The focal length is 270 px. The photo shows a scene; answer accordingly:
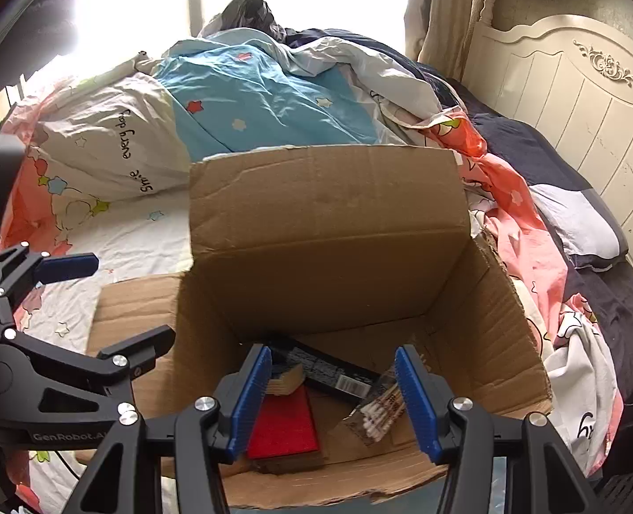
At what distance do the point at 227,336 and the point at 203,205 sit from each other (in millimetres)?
138

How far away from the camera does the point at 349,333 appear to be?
31.1cm

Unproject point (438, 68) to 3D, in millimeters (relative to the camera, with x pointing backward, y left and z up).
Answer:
(-1029, -593, 979)

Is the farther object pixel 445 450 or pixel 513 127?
pixel 513 127

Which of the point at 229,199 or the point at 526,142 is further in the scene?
the point at 526,142

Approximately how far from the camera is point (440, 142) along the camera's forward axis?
467 mm

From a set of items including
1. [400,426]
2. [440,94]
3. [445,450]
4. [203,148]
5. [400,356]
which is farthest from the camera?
[440,94]

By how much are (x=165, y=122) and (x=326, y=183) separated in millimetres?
410

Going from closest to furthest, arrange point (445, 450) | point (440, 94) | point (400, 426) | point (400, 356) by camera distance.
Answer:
point (445, 450), point (400, 356), point (400, 426), point (440, 94)

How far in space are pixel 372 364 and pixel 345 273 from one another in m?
0.126

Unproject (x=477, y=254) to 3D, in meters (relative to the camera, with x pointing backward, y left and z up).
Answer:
(-0.207, -0.140, 0.005)

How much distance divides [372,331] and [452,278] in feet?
0.379

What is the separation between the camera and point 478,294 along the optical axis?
8.33 inches

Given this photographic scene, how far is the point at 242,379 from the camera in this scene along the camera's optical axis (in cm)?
9.1

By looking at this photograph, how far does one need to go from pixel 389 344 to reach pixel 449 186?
190 millimetres

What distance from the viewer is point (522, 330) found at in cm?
15.7

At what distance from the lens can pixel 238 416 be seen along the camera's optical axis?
0.238ft

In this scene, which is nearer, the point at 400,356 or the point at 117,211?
the point at 400,356

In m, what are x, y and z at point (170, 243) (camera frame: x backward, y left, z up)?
(-0.416, 0.249, 0.027)

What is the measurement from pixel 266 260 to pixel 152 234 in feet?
1.143

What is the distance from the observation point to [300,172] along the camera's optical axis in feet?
0.669

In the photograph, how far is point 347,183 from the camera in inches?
8.07

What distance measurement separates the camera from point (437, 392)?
0.080m
